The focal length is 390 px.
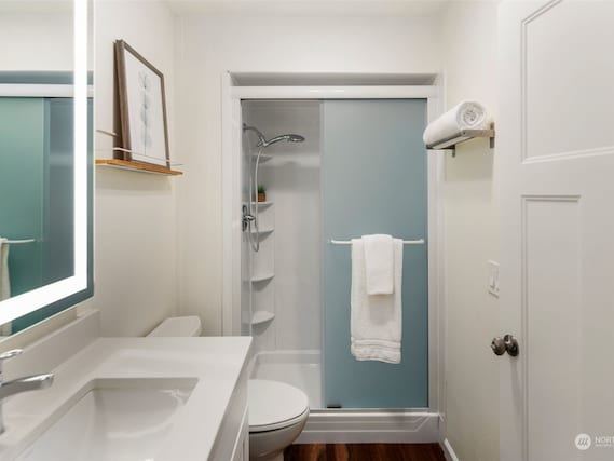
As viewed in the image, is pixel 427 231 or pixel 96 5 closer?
pixel 96 5

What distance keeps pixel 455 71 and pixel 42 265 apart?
6.19 feet

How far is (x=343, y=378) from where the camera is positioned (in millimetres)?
2239

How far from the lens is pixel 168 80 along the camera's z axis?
80.8 inches

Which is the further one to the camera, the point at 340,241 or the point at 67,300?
the point at 340,241

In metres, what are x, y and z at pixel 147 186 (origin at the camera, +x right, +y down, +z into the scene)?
(-0.73, -0.20, 1.77)

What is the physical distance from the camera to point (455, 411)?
194 cm

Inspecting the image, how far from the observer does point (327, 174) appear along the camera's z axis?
2.19m

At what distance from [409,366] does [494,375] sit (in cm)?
76

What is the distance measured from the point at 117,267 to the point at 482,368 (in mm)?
1548

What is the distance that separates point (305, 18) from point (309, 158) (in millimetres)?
1134

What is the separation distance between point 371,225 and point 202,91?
1.21 meters

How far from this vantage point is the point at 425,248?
219 centimetres

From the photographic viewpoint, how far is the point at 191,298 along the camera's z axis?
218 centimetres

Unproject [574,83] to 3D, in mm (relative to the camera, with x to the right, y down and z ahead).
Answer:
(596, -327, 853)

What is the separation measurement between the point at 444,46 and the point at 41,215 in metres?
2.02

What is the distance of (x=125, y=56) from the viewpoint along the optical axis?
4.97 ft

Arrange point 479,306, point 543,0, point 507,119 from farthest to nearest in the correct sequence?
1. point 479,306
2. point 507,119
3. point 543,0

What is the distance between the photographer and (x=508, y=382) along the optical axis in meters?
1.12

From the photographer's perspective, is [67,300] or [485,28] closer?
[67,300]

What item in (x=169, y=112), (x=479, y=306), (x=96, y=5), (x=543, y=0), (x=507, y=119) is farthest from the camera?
(x=169, y=112)

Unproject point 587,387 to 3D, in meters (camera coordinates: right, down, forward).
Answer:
(0.61, 0.34, 0.83)

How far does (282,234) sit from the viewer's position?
3.12 m
